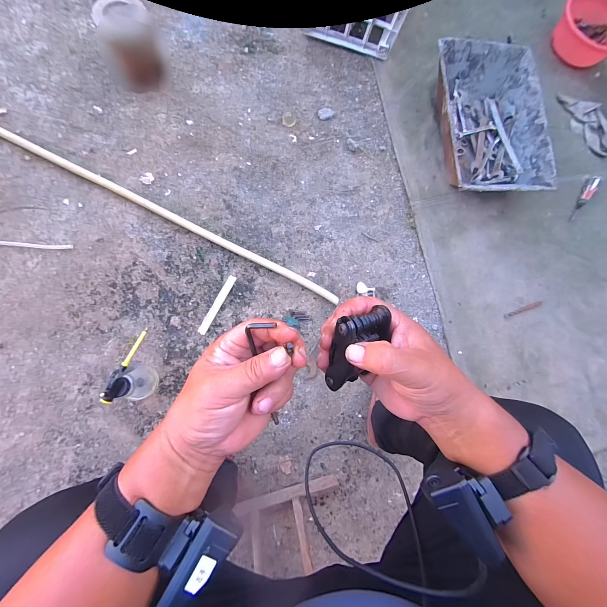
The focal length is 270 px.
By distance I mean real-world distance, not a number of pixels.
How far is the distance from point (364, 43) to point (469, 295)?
0.83 m

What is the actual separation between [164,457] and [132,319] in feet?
1.94

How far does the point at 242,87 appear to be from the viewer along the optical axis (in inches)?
30.72

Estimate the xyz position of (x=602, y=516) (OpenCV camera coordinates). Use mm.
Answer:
(219, 157, 197)

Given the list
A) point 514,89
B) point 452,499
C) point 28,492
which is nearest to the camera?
point 452,499

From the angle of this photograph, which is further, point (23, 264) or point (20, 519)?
point (23, 264)

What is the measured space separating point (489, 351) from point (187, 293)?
85.2 cm

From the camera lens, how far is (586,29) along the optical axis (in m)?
0.86

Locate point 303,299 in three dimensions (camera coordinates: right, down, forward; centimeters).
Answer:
(0.1, -1.2, 75.3)

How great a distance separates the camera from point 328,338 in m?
0.24

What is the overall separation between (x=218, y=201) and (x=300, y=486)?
0.79 meters

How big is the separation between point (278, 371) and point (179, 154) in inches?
30.61

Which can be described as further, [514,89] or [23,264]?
[514,89]

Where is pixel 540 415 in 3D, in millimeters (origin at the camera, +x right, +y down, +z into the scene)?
(291, 137, 328)

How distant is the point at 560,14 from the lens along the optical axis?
2.945 ft

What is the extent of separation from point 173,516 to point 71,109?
0.98 m

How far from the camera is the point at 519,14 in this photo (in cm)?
91.9

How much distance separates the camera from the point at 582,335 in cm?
81.5

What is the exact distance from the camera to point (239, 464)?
0.69 m

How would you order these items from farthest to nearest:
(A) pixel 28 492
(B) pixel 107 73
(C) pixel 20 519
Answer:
(B) pixel 107 73
(A) pixel 28 492
(C) pixel 20 519

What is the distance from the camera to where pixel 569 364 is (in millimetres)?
791

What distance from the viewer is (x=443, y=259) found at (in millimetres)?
790
